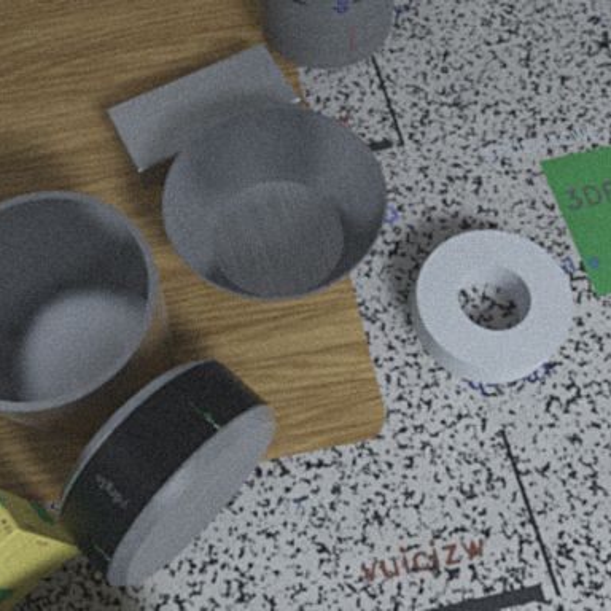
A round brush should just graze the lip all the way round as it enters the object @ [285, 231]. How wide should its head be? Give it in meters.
0.098
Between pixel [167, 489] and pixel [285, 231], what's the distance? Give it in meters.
0.162
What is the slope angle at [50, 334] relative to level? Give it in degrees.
0
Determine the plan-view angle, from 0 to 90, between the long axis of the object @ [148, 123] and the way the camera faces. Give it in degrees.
63
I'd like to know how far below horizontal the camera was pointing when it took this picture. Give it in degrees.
67
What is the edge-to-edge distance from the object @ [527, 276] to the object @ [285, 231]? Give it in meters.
0.027
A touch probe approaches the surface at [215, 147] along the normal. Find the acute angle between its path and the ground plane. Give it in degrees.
22
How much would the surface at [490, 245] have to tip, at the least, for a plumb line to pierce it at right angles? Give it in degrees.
0
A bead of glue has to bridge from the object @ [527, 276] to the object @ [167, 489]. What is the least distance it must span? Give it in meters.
0.080
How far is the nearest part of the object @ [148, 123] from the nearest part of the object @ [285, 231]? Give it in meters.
0.016
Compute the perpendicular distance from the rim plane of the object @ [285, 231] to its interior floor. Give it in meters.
0.037
